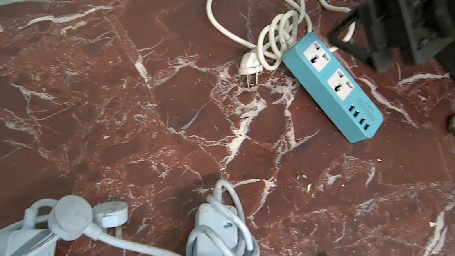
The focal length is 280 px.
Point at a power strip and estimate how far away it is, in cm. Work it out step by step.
Location: (313, 64)
Opposite edges: (296, 43), (373, 136)
Size in the image = √((373 − 296)² + (136 − 43)²) = 121 px
Real size ≈ 16.0 cm
Depth = focal length × real size / size in the image = 280 × 16.0 / 121 = 37.0 cm
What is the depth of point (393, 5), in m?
0.228
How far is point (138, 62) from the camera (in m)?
0.397
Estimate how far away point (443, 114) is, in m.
0.458
